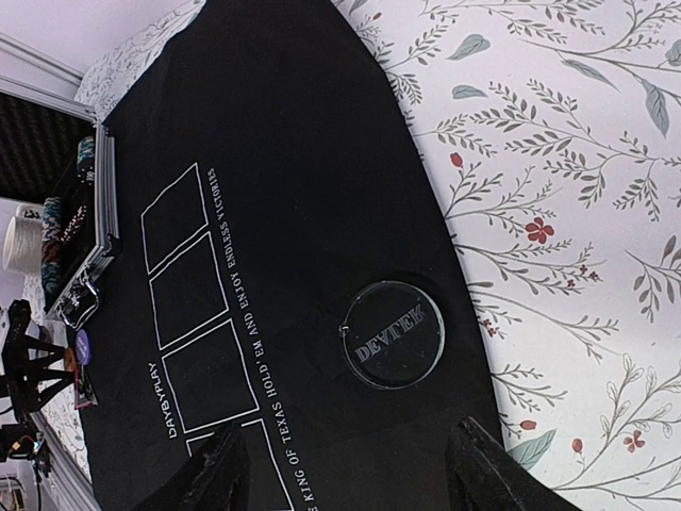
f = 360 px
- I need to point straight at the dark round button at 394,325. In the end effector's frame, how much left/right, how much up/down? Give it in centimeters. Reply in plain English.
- Aligning the claw with the dark round button at 394,325 in the gripper frame takes 2.7 cm right and 3.1 cm down.
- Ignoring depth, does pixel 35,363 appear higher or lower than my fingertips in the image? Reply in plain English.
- Pixel 35,363 is higher in the image.
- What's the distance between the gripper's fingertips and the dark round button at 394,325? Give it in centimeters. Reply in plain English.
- Measured from the fingertips, the dark round button at 394,325 is 10.5 cm away.
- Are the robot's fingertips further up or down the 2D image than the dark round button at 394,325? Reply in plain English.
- The robot's fingertips are further down in the 2D image.
